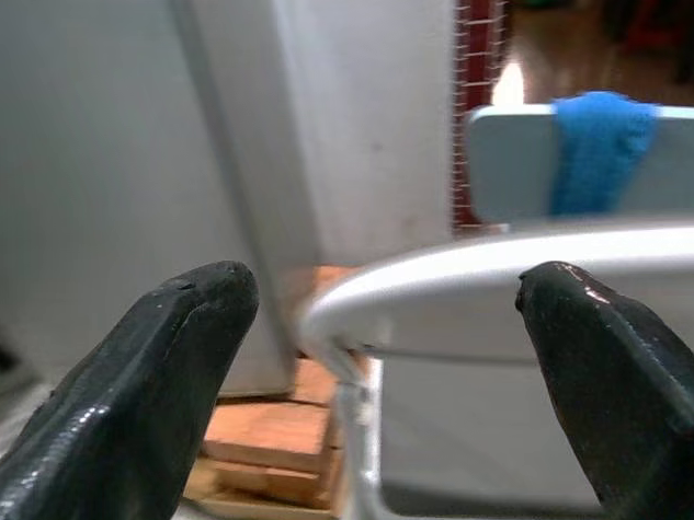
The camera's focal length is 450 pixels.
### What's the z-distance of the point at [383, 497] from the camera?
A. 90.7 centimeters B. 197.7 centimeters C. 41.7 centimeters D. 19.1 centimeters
C

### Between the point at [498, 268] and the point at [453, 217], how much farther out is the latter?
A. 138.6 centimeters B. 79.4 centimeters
B

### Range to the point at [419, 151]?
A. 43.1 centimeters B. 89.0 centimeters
B

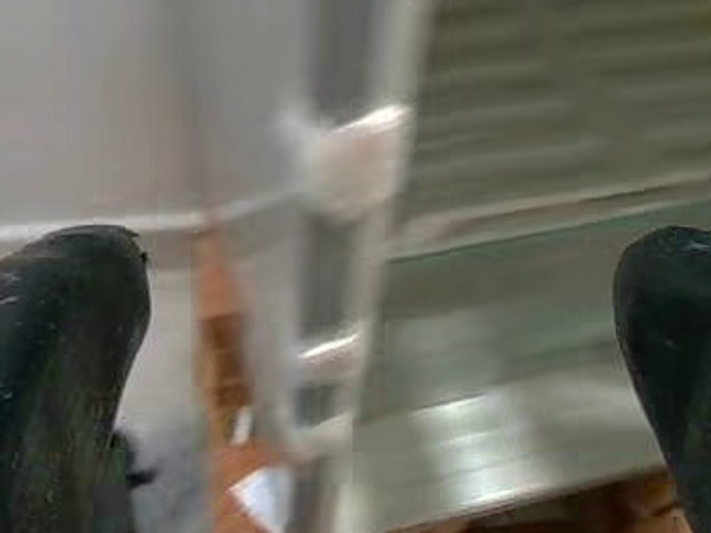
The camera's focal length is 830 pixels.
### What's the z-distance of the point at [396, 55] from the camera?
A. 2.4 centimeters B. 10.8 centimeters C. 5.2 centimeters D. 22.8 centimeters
D

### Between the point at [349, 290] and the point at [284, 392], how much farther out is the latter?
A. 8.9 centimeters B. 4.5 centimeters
A

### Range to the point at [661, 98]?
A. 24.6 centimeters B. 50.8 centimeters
B

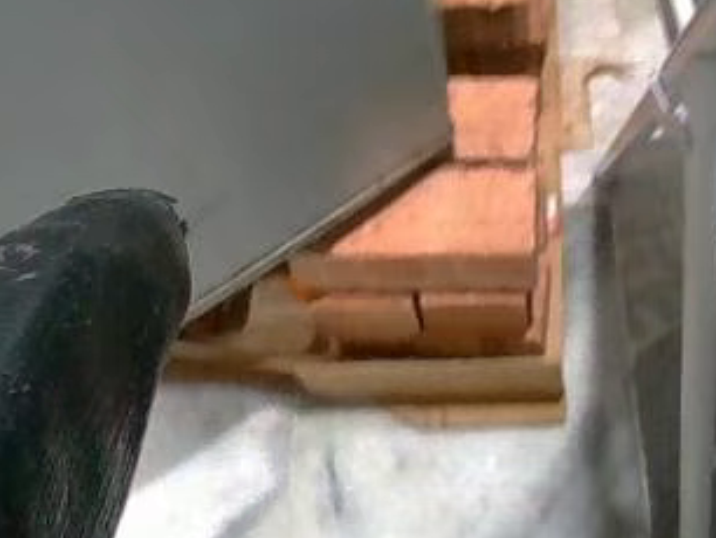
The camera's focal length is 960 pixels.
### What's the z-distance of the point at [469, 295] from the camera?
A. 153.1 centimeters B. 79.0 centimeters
B

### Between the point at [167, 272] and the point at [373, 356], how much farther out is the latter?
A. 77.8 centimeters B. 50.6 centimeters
A

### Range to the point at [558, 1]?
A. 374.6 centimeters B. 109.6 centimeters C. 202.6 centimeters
B

